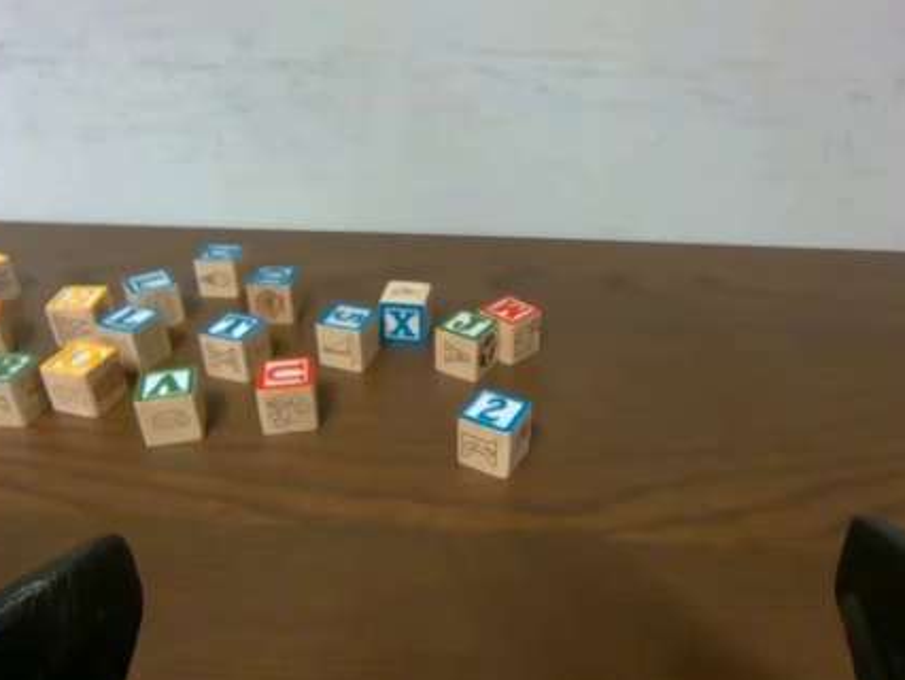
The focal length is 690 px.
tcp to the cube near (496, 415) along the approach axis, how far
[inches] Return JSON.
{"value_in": 9.0}
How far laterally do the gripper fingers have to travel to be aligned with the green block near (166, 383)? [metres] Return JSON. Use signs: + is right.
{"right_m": -0.165}
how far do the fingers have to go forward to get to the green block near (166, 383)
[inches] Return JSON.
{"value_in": 9.8}
